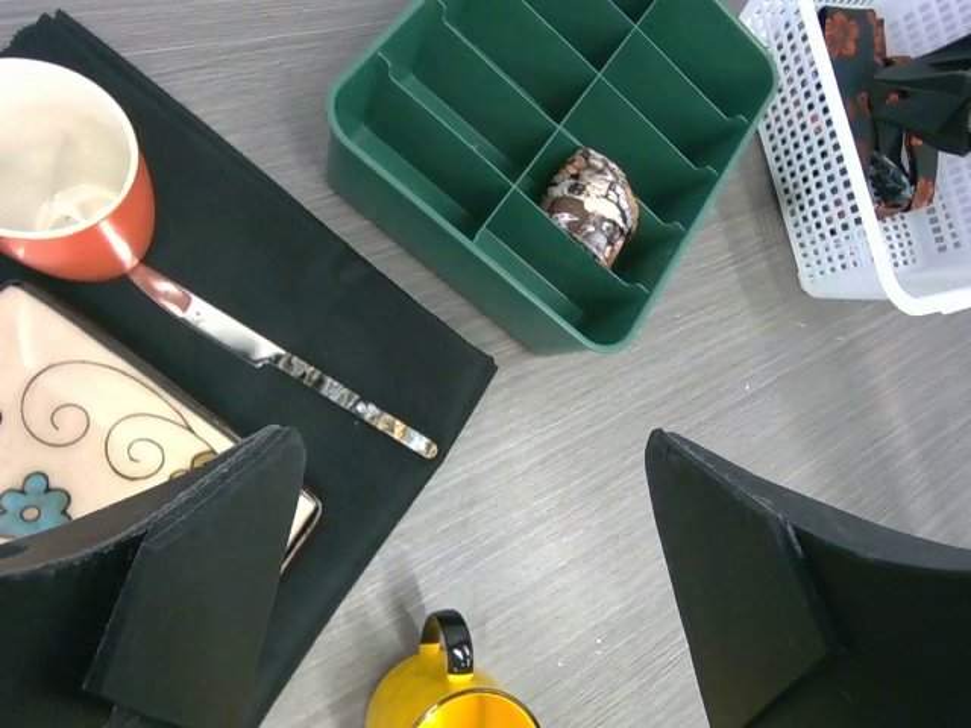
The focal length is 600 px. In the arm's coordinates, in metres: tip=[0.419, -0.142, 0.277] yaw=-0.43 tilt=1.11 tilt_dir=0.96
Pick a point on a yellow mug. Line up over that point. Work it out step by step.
Yellow mug: at (436, 689)
Where the gripper would land: (339, 469)
Gap right in the image ≈ 0.048 m
Gap up in the image ≈ -0.119 m
Image right, in the arm's axes = (cos(yaw), sin(yaw)) = (cos(-0.43), sin(-0.43)) = (0.909, -0.417)
Image up, in the arm's axes = (-sin(yaw), cos(yaw)) = (0.417, 0.909)
Move = gap right × image right + gap up × image up = 0.048 × (0.909, -0.417) + (-0.119) × (0.417, 0.909) = (-0.006, -0.128) m
New position = tip + move = (0.419, -0.142) + (-0.006, -0.128) = (0.413, -0.270) m
Length of the move = √((-0.006)² + (-0.128)²) = 0.128 m
Lined up to begin with (within 0.02 m)? 0.128 ≥ 0.02, so no
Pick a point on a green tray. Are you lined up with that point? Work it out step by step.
Green tray: at (460, 112)
Where the gripper would land: (339, 469)
Gap right in the image ≈ 0.074 m
Gap up in the image ≈ 0.263 m
Image right, in the arm's axes = (cos(yaw), sin(yaw)) = (cos(-0.43), sin(-0.43)) = (0.909, -0.417)
Image up, in the arm's axes = (-sin(yaw), cos(yaw)) = (0.417, 0.909)
Move = gap right × image right + gap up × image up = 0.074 × (0.909, -0.417) + 0.263 × (0.417, 0.909) = (0.177, 0.208) m
New position = tip + move = (0.419, -0.142) + (0.177, 0.208) = (0.596, 0.066) m
Length of the move = √(0.177² + 0.208²) = 0.273 m
Lined up (within 0.02 m)? 0.273 ≥ 0.02, so no
